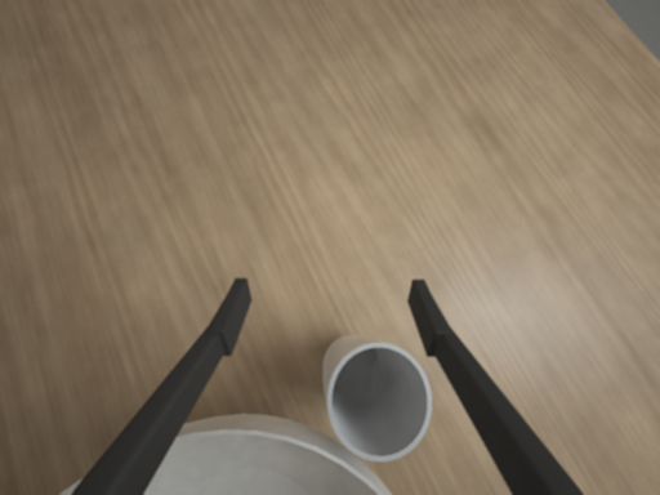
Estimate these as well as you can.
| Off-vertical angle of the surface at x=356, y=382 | 90 degrees |
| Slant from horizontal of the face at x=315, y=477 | 32 degrees |
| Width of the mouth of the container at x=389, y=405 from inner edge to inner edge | 55 mm |
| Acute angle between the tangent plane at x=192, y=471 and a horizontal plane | 32 degrees |
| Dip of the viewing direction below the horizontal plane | 75 degrees |
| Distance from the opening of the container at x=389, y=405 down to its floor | 87 mm |
